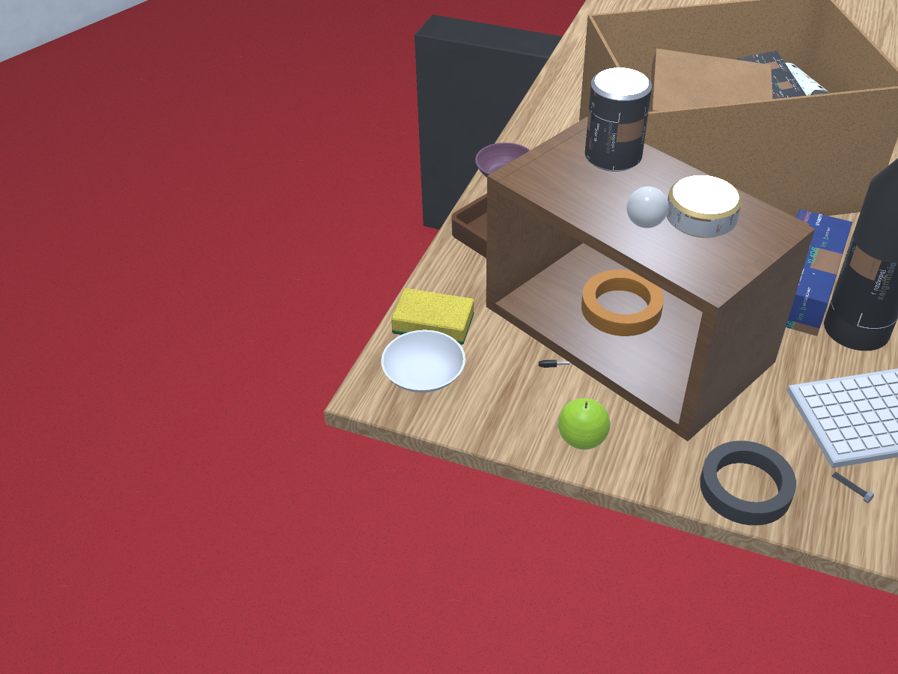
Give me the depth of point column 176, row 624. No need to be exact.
2.1 metres
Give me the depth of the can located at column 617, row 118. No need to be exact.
1.2 metres
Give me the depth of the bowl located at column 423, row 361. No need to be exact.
1.4 metres
